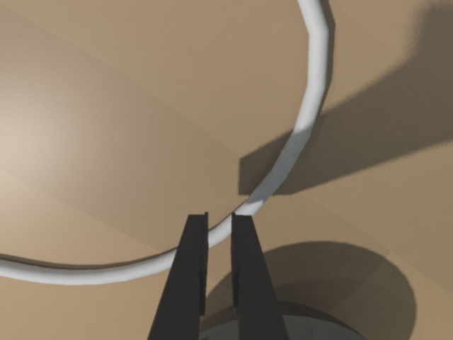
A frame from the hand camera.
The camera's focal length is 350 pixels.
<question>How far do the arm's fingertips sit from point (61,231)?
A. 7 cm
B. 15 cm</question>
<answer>A. 7 cm</answer>
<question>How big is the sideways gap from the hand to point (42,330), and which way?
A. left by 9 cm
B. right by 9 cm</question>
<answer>A. left by 9 cm</answer>
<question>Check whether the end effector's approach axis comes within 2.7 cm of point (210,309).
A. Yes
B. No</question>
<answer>B. No</answer>
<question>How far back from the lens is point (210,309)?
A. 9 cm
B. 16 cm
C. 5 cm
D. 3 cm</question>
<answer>B. 16 cm</answer>
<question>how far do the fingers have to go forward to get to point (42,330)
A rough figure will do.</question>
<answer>2 cm</answer>
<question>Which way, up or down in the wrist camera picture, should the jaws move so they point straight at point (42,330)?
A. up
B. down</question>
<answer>B. down</answer>
